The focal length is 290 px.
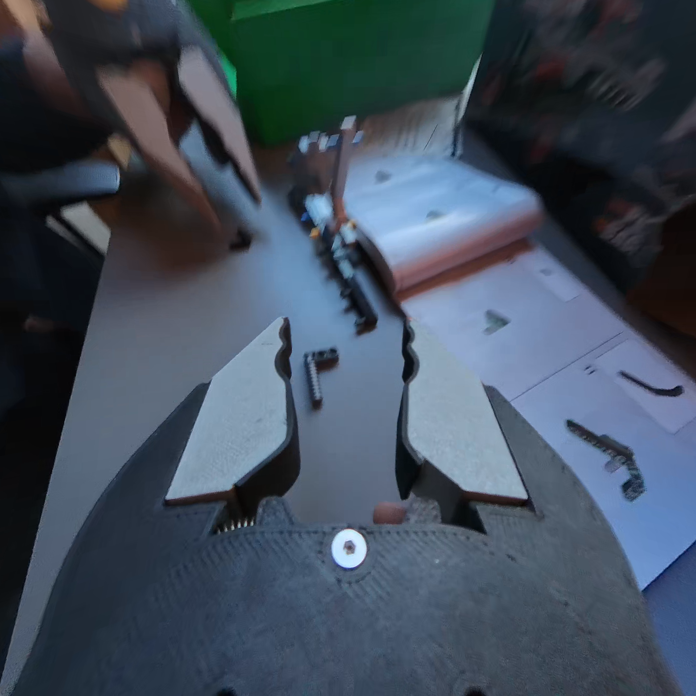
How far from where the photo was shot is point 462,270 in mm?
224

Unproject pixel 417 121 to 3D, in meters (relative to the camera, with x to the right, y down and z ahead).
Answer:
(0.077, -0.253, 0.327)

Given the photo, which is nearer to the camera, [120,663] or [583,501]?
[120,663]

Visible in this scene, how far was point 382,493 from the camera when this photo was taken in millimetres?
159

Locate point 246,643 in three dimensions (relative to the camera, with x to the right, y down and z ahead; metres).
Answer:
(-0.014, 0.040, 0.040)

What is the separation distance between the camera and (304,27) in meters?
0.239

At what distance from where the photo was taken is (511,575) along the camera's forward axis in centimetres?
4.7

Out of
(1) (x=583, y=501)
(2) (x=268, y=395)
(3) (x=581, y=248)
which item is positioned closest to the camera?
(1) (x=583, y=501)

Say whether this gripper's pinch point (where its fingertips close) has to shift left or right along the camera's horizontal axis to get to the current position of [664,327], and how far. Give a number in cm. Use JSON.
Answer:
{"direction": "right", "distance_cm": 21.8}

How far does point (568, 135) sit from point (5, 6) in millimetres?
1097

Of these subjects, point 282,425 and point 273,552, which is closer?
point 273,552

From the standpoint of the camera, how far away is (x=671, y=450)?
0.164 m

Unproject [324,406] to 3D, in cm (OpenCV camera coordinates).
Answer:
(-1.5, 3.6, 18.2)

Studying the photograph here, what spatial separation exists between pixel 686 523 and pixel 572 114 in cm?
26.7

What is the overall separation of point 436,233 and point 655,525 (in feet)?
0.666

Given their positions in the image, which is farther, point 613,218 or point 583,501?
point 613,218

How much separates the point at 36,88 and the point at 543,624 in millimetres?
431

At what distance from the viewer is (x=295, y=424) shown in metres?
0.080

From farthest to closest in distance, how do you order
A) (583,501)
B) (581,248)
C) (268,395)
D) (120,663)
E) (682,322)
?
(581,248)
(682,322)
(268,395)
(583,501)
(120,663)

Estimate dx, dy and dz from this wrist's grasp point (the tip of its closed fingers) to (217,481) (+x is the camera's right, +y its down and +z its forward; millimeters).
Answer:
(-28, 43, -89)

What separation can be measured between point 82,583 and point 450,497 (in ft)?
0.226

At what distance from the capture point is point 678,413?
17.3 cm

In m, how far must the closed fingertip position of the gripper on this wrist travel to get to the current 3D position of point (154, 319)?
0.156

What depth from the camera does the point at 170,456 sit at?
6.9 cm

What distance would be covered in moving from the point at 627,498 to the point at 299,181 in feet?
0.987

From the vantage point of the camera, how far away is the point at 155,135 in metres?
0.197

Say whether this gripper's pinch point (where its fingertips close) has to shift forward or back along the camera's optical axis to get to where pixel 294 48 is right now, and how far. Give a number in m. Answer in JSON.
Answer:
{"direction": "forward", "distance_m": 0.094}
